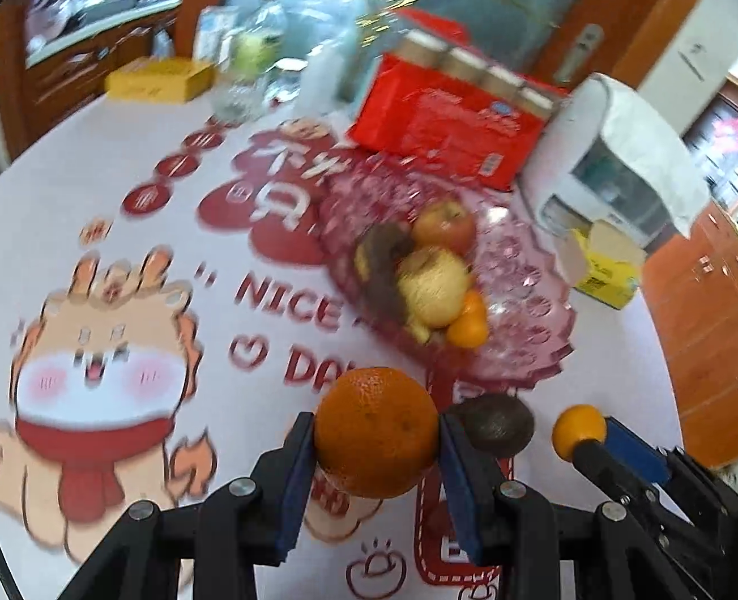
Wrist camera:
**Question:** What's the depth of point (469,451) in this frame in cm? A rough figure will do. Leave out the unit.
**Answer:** 9

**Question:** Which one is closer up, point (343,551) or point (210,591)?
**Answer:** point (210,591)

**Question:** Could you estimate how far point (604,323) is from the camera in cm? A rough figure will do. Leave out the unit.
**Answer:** 46

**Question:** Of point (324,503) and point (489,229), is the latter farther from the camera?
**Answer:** yes

